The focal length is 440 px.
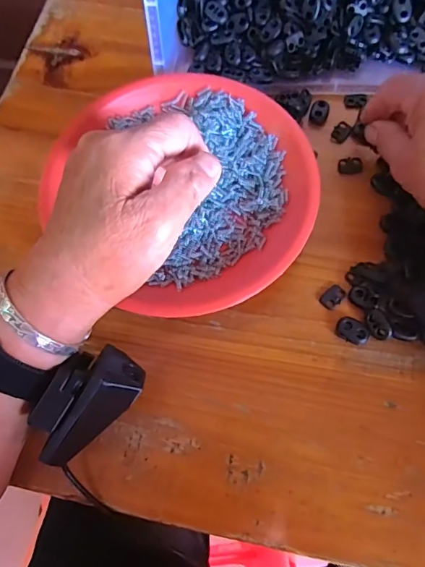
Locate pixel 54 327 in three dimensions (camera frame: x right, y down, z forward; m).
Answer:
(-0.077, 0.021, 0.213)

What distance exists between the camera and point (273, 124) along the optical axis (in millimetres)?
337

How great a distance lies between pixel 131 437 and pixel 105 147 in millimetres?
181

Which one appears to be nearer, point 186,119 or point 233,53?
point 186,119

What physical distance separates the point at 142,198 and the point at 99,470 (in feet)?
0.60

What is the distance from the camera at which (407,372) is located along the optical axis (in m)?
0.29

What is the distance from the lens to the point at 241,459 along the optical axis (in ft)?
0.91

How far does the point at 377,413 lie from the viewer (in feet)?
0.93

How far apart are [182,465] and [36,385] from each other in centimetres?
10.7

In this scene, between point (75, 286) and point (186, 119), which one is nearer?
point (75, 286)

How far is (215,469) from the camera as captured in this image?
27.7 cm

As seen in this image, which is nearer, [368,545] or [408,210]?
[368,545]

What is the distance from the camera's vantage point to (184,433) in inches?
11.22

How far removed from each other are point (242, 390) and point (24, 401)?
13.4 cm

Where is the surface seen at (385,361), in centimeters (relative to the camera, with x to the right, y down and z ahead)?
(11.5, 5.2, 29.3)

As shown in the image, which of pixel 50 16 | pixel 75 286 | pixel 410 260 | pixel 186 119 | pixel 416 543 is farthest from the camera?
pixel 50 16

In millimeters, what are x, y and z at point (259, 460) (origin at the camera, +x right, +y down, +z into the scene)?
(30, 111, 277)

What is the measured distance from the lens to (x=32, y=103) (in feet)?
1.24

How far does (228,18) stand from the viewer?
0.37 metres

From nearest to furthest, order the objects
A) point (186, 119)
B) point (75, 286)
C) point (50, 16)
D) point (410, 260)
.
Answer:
point (75, 286) < point (186, 119) < point (410, 260) < point (50, 16)

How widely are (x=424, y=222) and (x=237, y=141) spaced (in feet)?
0.49

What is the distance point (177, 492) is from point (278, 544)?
0.222 ft

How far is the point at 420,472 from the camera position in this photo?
27.0cm
